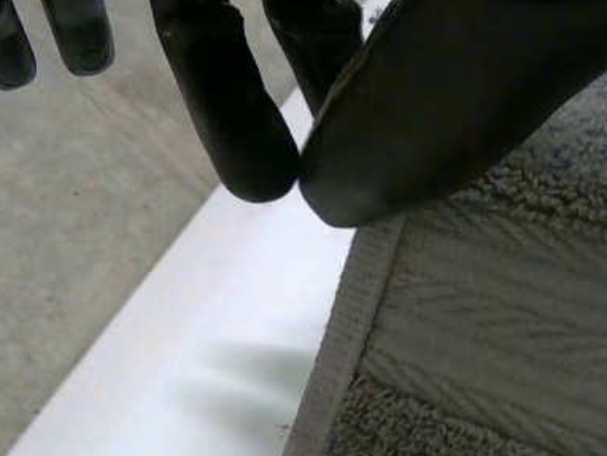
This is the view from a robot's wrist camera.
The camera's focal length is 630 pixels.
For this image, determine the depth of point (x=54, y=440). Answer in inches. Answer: 15.3 in
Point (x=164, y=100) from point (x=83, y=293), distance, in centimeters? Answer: 17.8 cm
